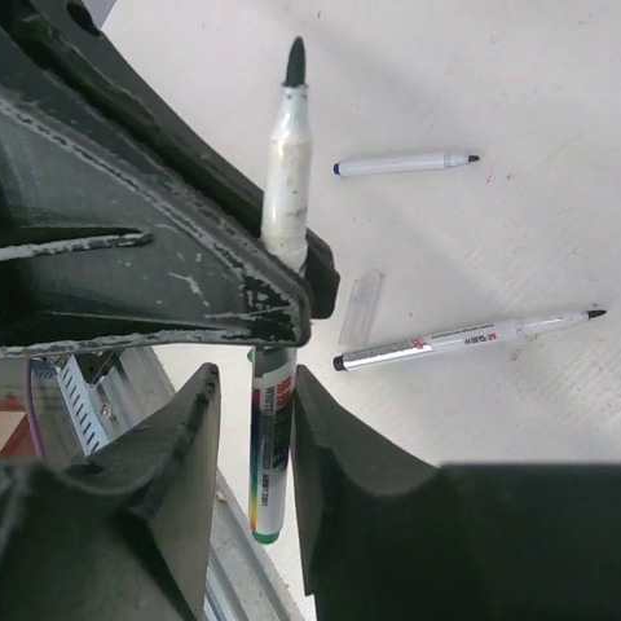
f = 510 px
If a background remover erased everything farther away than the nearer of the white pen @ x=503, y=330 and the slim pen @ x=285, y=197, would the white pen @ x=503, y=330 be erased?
yes
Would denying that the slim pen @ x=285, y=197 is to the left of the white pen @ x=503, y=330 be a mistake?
yes
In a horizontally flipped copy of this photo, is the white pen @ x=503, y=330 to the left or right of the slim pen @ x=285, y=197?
left
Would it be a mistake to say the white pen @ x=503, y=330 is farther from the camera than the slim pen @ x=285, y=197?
no
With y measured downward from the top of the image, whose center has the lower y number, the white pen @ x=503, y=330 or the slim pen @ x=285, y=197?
the slim pen
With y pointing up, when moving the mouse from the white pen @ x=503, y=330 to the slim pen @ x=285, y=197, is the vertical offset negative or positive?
positive
